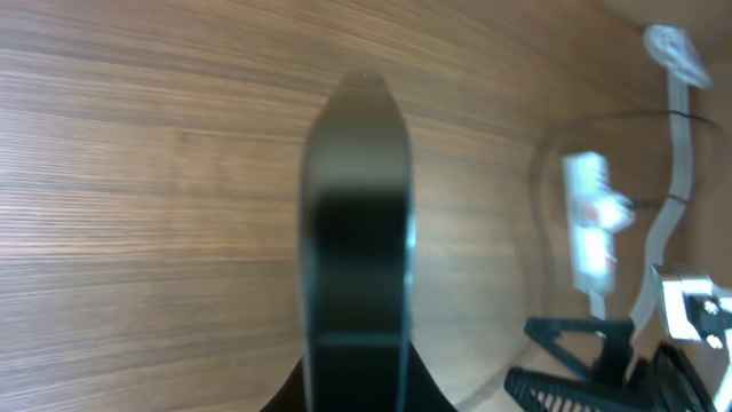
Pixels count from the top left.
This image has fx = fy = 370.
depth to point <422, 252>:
407 millimetres
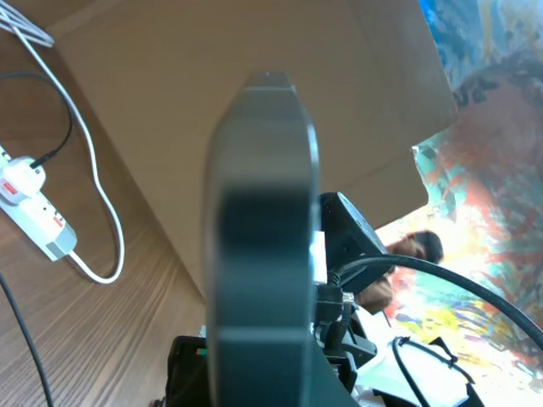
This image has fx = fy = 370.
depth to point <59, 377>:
456 millimetres
